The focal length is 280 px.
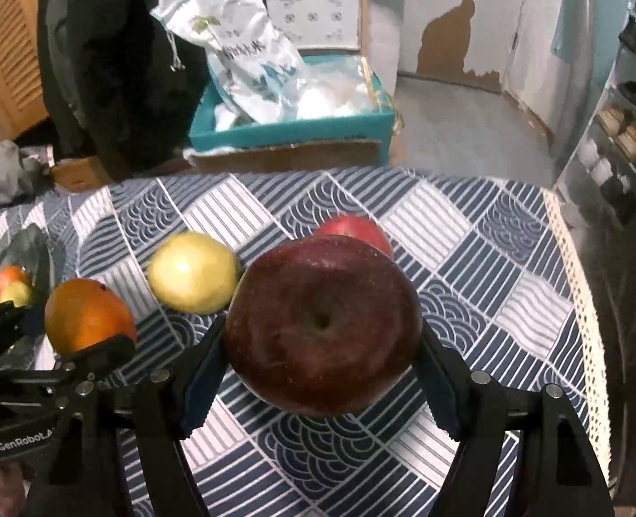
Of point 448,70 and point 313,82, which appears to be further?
point 448,70

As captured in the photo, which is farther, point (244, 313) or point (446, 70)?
point (446, 70)

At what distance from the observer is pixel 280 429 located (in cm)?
18.5

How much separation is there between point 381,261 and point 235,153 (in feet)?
1.345

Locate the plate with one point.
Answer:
(36,245)

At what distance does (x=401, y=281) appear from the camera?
95mm

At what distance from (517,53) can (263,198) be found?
172.8 centimetres

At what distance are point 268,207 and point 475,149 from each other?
3.258ft

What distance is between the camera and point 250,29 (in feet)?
1.299

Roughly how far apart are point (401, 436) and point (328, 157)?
423 mm

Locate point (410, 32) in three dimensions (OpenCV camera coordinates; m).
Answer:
(0.477, -1.150, 1.027)

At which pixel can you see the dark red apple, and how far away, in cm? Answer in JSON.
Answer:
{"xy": [322, 322], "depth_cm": 8.7}

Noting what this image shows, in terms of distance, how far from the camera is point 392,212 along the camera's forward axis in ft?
0.881

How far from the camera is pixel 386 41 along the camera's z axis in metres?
0.743

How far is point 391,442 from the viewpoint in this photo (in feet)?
0.573

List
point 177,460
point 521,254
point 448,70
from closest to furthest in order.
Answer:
1. point 177,460
2. point 521,254
3. point 448,70

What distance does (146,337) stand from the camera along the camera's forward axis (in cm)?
22.0

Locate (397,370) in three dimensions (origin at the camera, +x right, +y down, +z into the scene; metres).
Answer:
(0.027, 0.039, 0.089)

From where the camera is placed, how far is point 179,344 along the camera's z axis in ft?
0.723
